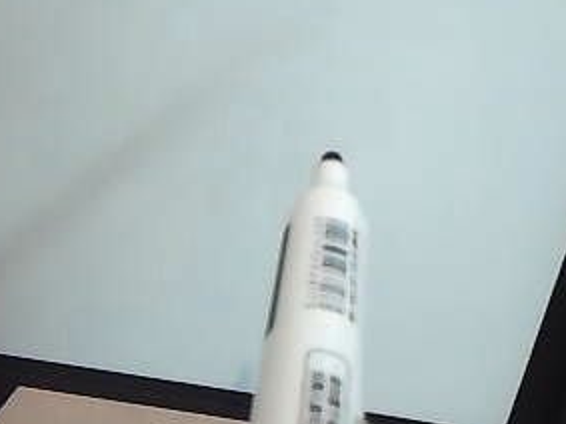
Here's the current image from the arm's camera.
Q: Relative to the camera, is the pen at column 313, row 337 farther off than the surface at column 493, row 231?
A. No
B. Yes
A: A
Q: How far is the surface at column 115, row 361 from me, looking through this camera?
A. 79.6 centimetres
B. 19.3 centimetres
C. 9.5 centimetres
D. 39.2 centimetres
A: D
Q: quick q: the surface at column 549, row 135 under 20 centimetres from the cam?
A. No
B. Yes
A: A
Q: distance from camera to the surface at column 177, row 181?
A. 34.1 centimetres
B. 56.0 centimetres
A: A
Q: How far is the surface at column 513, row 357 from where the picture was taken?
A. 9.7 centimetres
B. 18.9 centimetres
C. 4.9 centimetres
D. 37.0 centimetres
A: D
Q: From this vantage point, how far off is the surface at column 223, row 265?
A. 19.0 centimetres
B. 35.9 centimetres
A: B
